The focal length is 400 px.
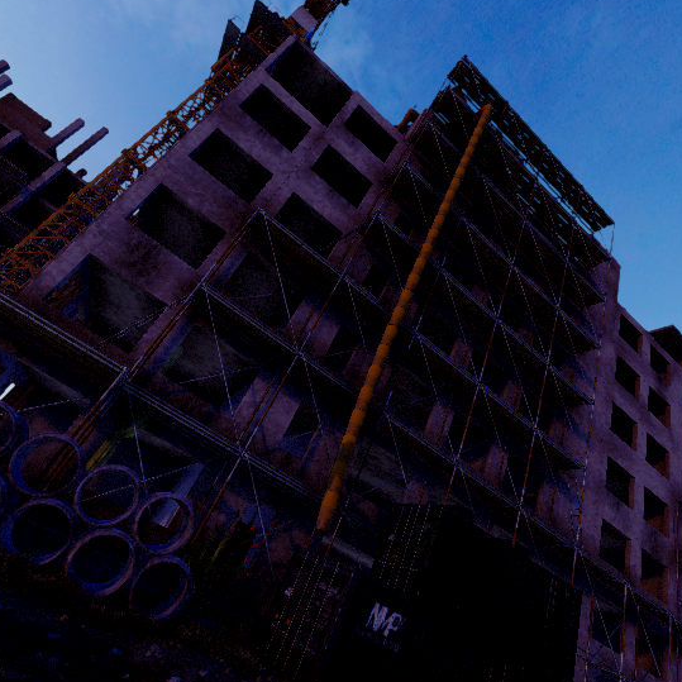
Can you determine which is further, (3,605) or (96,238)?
(96,238)

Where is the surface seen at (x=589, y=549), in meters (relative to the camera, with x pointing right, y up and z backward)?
(13.39, -11.31, -21.53)

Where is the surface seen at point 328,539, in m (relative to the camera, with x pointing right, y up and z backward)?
(-0.64, -10.09, -19.91)

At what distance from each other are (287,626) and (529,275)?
24910 mm

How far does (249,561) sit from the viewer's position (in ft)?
54.2

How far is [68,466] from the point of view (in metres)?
11.3

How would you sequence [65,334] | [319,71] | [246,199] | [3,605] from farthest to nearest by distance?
[319,71] > [246,199] > [65,334] > [3,605]

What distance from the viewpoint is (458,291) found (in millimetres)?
20271

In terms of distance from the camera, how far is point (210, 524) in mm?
12678

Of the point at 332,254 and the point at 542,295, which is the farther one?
the point at 542,295

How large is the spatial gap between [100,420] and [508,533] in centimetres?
1817

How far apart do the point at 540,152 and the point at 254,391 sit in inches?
1062

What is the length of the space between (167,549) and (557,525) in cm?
2032

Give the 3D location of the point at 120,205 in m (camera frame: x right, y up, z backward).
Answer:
(-7.80, 4.76, -14.48)

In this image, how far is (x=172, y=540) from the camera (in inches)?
345

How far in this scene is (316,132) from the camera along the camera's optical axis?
20582 millimetres

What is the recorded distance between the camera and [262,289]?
19310 millimetres

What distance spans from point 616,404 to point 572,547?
12868 millimetres

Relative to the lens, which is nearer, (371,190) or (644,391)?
(371,190)

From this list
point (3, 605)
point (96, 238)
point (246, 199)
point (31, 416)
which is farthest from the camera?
point (246, 199)

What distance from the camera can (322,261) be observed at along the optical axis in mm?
16064

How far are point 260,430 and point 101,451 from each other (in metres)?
5.00

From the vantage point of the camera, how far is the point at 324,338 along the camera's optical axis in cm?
1710
